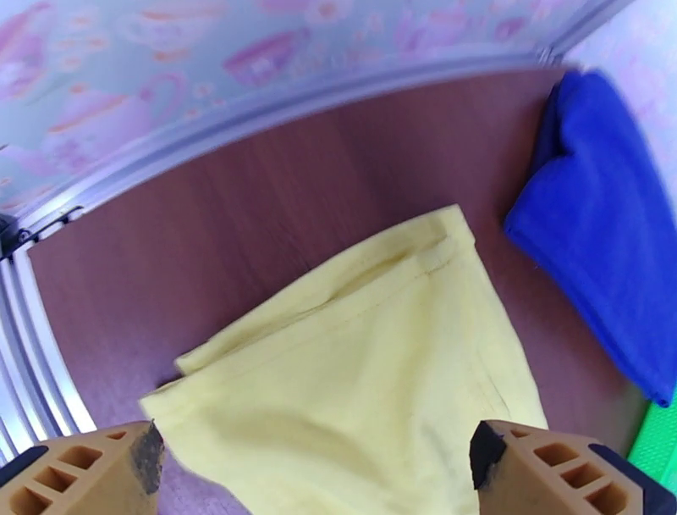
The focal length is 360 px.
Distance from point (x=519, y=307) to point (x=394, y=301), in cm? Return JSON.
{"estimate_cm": 11.1}
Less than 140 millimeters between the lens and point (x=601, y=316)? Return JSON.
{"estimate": false}
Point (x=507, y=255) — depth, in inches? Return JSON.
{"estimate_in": 9.8}
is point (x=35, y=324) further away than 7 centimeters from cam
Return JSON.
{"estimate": true}
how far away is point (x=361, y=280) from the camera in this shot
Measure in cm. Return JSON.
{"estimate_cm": 21.6}
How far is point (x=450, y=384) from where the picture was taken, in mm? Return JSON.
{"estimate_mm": 218}
